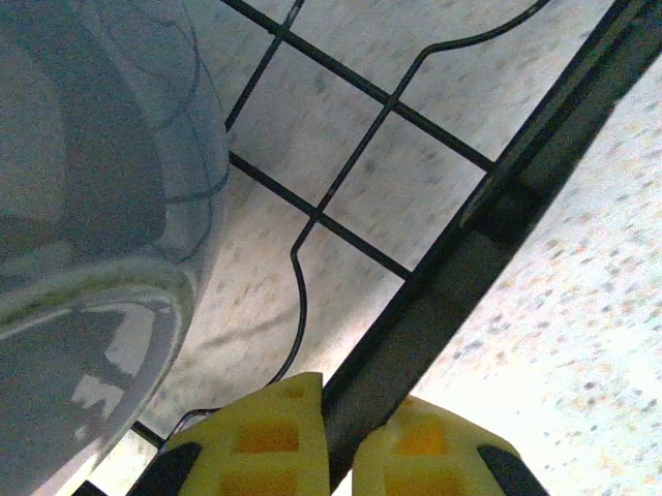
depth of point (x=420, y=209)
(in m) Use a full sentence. In this image, the depth of point (x=420, y=209) is roughly 0.132 m.
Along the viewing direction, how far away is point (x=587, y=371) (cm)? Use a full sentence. The range from the camera to point (x=587, y=371) is 12.8 cm.
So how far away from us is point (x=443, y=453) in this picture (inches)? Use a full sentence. Measured from the camera, point (x=443, y=453) is 2.5 in away.
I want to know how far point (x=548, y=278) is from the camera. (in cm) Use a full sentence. The estimated depth of point (x=548, y=278) from the camera is 12.7 cm.
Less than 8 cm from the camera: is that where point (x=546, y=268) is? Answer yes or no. No
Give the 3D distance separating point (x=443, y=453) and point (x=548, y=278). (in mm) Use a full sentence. The actual distance between point (x=443, y=453) and point (x=548, y=278) is close to 86 mm.
